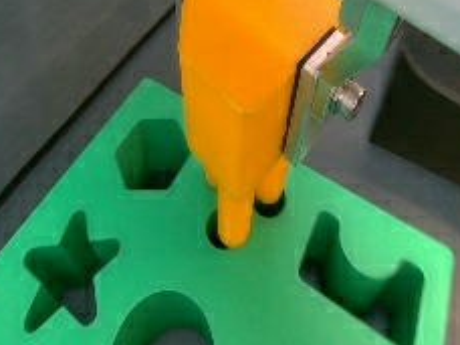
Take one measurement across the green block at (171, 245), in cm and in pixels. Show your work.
Physical size: about 25.2 cm
Edges: (9, 245), (440, 245)
Size in pixels = 440 - 9 = 431 px
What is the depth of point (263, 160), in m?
0.13
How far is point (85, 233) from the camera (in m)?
0.21
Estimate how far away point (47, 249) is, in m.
0.19
